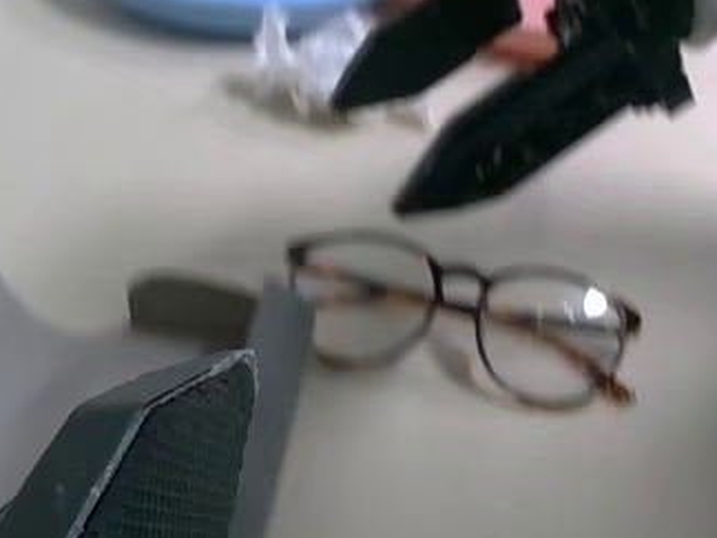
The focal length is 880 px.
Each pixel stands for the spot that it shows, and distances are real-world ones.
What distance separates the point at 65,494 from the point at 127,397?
0.014 m

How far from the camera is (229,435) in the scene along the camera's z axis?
0.316ft

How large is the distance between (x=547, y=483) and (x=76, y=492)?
0.695 ft

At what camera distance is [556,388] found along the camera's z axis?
11.54 inches

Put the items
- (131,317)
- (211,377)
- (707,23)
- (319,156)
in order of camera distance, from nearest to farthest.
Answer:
(211,377)
(707,23)
(131,317)
(319,156)

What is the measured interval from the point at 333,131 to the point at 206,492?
13.95 inches

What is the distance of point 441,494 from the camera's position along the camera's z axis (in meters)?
0.254

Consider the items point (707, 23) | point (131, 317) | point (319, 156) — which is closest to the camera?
point (707, 23)

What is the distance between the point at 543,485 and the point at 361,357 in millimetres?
77

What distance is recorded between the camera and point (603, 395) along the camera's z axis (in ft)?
0.955

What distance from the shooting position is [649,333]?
0.319 meters

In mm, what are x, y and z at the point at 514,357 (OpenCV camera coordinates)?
(55, 31, 305)

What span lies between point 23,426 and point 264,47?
0.811 ft

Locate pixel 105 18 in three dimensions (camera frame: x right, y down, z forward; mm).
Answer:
(-139, -139, 519)

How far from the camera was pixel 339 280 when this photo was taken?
0.333 m

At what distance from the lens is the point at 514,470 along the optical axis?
26.3cm

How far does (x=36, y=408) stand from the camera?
270 mm

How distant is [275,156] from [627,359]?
0.613ft

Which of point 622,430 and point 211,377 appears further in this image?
point 622,430

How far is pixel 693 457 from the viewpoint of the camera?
0.270 metres

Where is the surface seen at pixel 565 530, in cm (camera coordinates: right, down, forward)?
(6.0, 7.5, 24.5)

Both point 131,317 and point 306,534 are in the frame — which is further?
point 131,317

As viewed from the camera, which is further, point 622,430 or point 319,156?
point 319,156
